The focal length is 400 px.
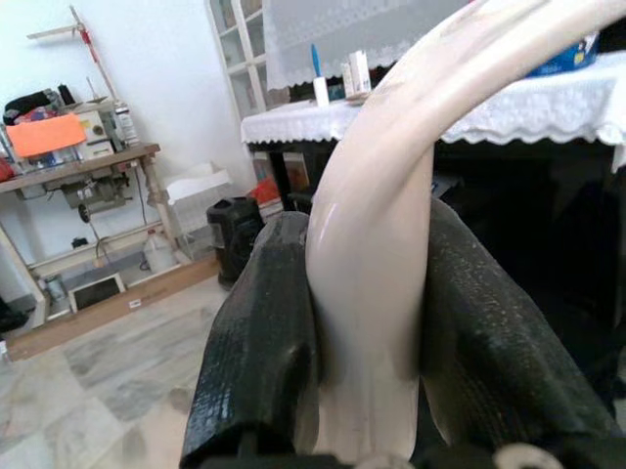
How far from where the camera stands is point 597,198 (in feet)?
2.625

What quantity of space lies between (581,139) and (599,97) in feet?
0.311

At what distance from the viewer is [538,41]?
8.3cm

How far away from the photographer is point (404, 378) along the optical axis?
74 millimetres

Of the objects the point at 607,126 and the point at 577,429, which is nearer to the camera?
the point at 577,429

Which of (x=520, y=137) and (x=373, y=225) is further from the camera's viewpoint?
(x=520, y=137)

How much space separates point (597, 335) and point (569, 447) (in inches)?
37.48

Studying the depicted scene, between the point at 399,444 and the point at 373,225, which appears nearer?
the point at 373,225

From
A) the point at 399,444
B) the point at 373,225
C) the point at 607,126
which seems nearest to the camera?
the point at 373,225

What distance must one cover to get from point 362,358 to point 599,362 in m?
0.952

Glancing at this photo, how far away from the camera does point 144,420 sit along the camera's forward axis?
1.147 metres

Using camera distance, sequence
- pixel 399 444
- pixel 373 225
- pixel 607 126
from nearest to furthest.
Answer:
1. pixel 373 225
2. pixel 399 444
3. pixel 607 126

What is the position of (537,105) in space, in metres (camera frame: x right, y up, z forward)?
(0.429, 0.240, 0.758)

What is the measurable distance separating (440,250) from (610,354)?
97.9 cm

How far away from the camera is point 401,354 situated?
0.230 feet

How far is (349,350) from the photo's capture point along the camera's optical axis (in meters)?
0.069

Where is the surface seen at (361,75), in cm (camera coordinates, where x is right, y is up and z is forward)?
(15.1, 49.0, 125.5)

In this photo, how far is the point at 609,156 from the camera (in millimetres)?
734

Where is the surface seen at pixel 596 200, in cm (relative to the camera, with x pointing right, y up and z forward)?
(57.3, 6.0, 80.3)

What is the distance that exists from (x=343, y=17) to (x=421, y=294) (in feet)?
4.997

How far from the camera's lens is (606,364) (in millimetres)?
801

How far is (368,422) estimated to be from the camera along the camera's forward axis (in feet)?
0.256

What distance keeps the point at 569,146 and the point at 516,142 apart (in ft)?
0.342
